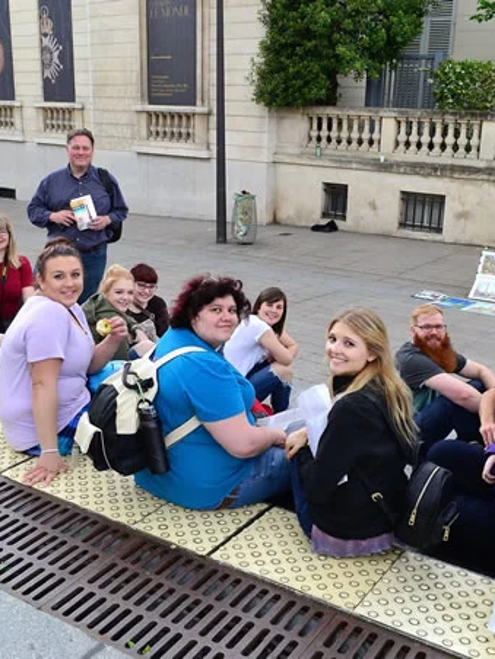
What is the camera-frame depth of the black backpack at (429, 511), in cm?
348.4
